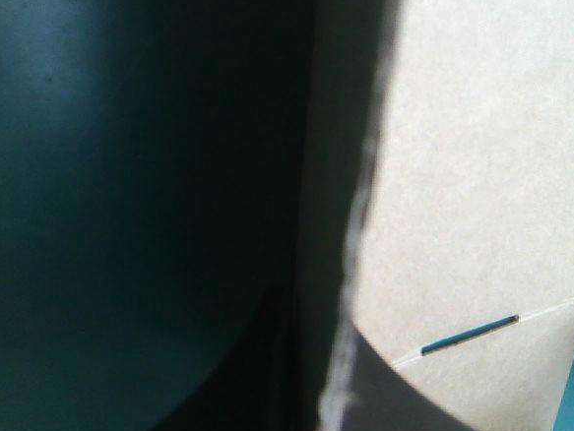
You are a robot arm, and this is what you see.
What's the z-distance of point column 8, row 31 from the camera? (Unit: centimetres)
9.7 centimetres

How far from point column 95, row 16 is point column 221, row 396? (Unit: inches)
3.1 inches

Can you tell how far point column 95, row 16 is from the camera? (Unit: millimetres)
100 millimetres

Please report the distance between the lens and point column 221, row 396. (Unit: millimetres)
74 millimetres

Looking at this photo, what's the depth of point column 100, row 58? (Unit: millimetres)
103 millimetres

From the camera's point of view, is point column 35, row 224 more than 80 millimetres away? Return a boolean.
true

